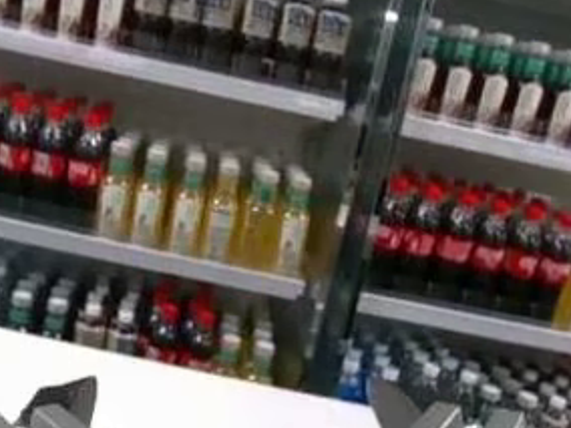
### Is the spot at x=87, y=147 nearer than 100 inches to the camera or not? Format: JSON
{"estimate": true}

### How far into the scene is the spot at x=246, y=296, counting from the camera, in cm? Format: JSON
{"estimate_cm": 153.6}

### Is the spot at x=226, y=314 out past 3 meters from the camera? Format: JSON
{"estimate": false}

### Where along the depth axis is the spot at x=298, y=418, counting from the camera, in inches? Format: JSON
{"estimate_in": 22.0}

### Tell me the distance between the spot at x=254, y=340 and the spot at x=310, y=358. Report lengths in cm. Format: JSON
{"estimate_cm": 16.5}

